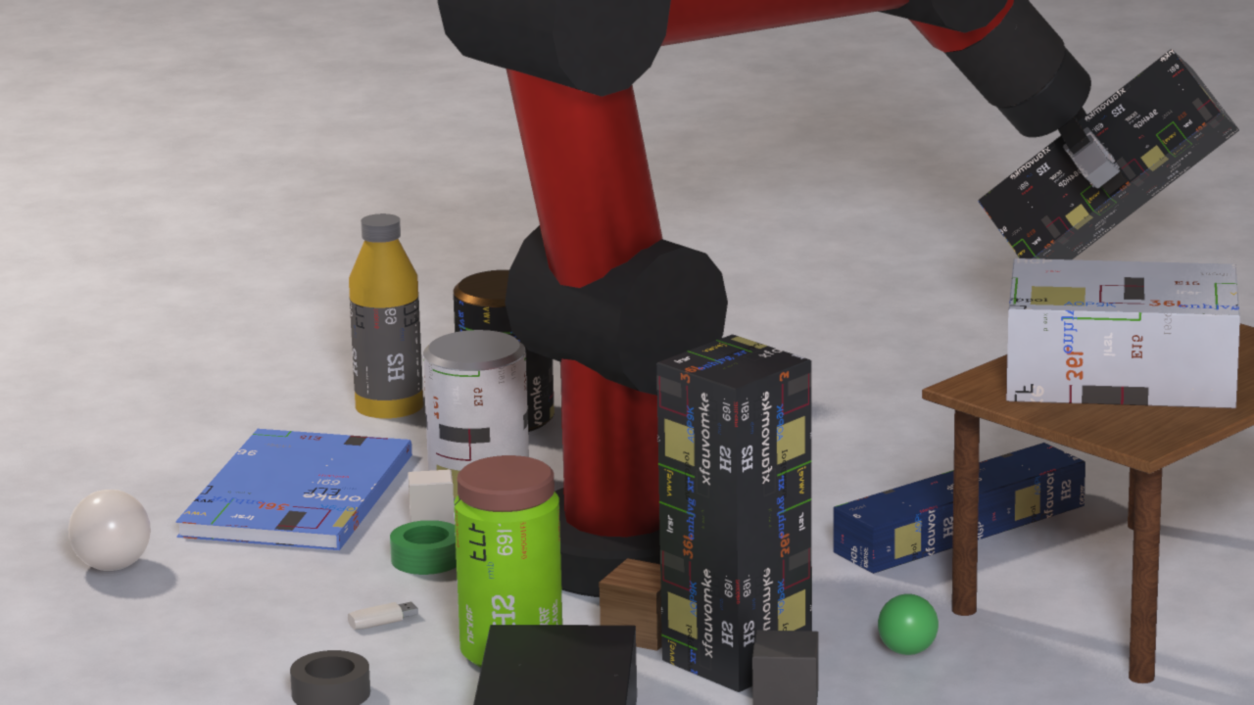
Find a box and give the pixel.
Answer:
[733,503]

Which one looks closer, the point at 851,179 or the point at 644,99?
the point at 851,179

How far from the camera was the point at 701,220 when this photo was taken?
10.261 ft

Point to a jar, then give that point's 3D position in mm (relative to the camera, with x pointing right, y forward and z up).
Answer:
(506, 548), at (-78, 2247, -126)

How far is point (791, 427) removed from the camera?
2222 millimetres

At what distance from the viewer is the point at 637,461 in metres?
2.381

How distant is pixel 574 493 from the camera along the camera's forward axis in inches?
94.67

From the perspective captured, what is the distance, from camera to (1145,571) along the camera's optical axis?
2223 mm

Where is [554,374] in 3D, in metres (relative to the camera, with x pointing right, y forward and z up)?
(-0.057, 2.783, -0.017)

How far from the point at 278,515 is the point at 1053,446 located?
0.582 meters

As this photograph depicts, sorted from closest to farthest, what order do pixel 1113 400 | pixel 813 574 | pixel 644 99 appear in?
pixel 1113 400 → pixel 813 574 → pixel 644 99

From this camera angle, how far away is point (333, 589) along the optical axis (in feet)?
7.910

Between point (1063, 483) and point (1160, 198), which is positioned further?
point (1160, 198)

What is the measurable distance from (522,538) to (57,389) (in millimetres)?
660

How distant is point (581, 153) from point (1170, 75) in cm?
59.5

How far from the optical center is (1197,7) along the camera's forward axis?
375.3 cm

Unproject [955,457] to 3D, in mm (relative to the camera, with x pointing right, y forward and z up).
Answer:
(217, 2315, -69)

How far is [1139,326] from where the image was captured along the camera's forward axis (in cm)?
224.2

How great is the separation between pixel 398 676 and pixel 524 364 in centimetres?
33.0
